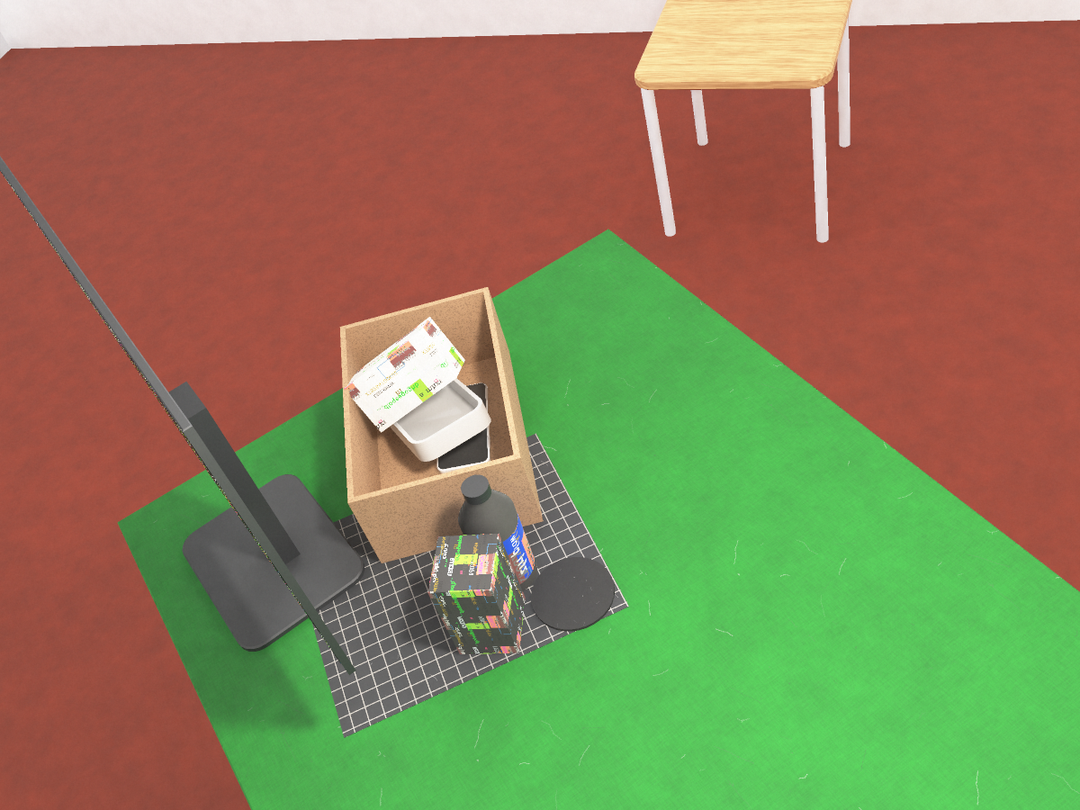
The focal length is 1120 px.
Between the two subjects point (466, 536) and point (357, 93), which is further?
point (357, 93)

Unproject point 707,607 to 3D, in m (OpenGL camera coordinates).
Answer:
(0.181, -0.217, -1.205)

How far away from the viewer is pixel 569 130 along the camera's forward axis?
10.680 ft

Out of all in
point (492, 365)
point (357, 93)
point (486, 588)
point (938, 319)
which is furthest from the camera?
point (357, 93)

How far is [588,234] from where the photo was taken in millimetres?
2921

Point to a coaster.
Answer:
[572,594]

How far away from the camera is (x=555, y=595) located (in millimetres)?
1250

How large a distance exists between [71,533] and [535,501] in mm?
1695

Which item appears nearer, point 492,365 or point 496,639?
point 496,639

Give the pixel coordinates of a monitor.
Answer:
[224,536]

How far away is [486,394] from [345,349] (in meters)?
0.193

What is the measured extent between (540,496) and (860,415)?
1.189 metres

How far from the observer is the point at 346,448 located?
1.309 meters

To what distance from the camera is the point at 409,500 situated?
1.265 metres

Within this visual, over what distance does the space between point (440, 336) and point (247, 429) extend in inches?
56.55

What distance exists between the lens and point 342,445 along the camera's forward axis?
148.5 centimetres

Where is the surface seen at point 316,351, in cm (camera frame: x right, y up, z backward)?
(-56.7, 13.6, -283.9)

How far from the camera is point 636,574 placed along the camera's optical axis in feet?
4.106

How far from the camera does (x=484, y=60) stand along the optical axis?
362.3 centimetres
